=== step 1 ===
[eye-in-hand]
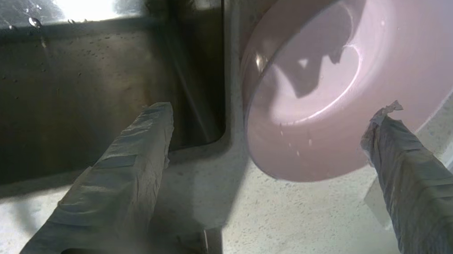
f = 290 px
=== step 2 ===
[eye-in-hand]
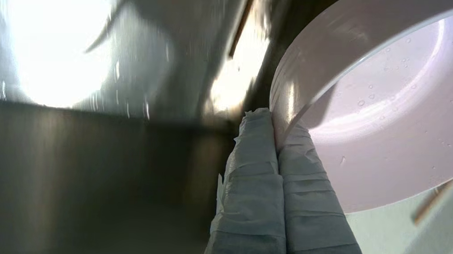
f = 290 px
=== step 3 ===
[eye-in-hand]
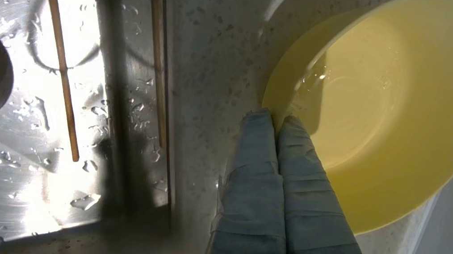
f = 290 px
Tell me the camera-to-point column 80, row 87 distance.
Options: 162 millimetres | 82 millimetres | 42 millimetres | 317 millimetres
317 millimetres
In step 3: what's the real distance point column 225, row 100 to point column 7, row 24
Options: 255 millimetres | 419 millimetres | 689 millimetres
255 millimetres
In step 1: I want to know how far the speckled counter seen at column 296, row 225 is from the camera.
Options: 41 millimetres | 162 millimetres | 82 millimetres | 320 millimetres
320 millimetres
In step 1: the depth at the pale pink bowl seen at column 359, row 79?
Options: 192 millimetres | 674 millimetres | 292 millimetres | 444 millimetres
192 millimetres
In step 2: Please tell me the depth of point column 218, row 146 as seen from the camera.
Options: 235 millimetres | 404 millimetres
404 millimetres
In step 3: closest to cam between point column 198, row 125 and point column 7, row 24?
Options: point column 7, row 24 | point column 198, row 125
point column 198, row 125
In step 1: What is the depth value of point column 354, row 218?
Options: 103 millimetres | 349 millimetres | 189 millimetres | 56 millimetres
349 millimetres
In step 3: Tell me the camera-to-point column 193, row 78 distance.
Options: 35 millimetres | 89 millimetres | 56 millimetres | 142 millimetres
142 millimetres
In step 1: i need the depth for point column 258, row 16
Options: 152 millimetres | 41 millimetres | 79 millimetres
152 millimetres
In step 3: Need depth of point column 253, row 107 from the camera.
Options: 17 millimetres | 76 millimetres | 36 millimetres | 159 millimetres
159 millimetres
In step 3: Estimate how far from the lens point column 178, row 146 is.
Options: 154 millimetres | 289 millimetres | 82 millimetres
154 millimetres
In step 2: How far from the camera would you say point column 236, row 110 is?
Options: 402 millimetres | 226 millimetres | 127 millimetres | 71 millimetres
402 millimetres
